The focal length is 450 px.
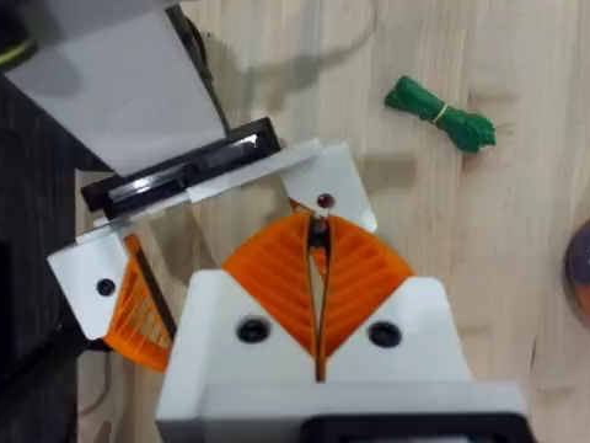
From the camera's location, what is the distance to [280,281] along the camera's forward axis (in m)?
0.16

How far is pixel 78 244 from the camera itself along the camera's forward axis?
0.813 feet

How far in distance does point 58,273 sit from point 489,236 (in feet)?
1.20

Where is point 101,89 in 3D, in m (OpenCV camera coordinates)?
(-0.072, -0.049, 0.169)

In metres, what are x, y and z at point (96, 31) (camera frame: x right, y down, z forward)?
(-0.064, -0.062, 0.147)

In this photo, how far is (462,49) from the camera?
40.6 cm

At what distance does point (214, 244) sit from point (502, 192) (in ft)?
0.91

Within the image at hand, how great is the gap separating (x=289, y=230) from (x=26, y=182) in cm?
132.7

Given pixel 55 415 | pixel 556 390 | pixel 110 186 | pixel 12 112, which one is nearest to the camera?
pixel 110 186

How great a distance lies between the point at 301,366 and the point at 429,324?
0.04m

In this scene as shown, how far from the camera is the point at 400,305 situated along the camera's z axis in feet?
0.49

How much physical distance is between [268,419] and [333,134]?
0.34 meters

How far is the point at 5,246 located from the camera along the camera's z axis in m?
1.28

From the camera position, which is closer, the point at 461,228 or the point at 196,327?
the point at 196,327

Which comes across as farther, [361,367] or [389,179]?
[389,179]

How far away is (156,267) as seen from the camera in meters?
0.43

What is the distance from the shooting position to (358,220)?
249 mm

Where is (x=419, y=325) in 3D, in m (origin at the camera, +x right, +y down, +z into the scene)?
(0.039, 0.032, 0.139)

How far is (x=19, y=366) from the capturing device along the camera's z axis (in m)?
0.33

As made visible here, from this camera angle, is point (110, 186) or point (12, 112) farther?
point (12, 112)

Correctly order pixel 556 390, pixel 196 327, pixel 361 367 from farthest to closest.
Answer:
pixel 556 390 → pixel 196 327 → pixel 361 367

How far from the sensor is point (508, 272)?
0.43 metres

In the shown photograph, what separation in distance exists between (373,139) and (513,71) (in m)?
0.14
